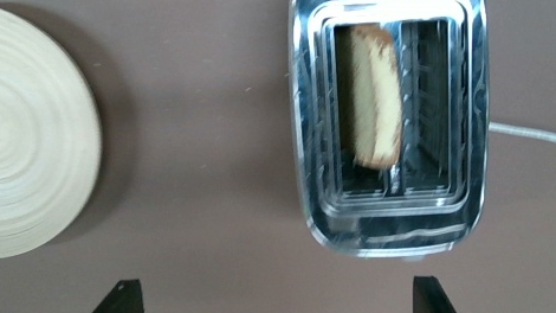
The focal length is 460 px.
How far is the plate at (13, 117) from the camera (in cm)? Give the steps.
Actual span ≈ 28.2 cm
Edges: (14, 16), (14, 254)
Span in pixels = 254 − 16 = 238 px
Distance = focal length × actual span / span in pixels = 460 × 28.2 / 238 = 54.5 cm
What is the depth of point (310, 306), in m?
0.595
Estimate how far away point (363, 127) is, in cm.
34.5
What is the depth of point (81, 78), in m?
0.510
